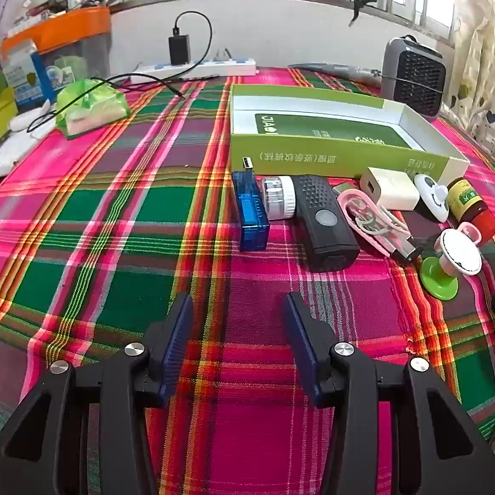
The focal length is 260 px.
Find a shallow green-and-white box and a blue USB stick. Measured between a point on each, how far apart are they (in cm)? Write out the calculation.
Shallow green-and-white box: at (327, 151), depth ~ 18.0 cm
Blue USB stick: at (251, 216), depth ~ 14.0 cm
Difference in the image plane ~ 7.9 cm
Depth difference = 18.0 - 14.0 = 4.0 cm
Total distance = sqrt(difference in the image plane**2 + depth difference**2) = sqrt(7.9**2 + 4.0**2) = 8.9 cm
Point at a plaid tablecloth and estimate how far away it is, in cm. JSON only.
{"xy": [137, 241], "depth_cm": 15.5}
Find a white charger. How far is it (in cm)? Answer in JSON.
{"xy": [391, 188], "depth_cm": 16.2}
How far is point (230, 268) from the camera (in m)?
0.141
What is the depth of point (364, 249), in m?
0.148
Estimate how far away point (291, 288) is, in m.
0.132
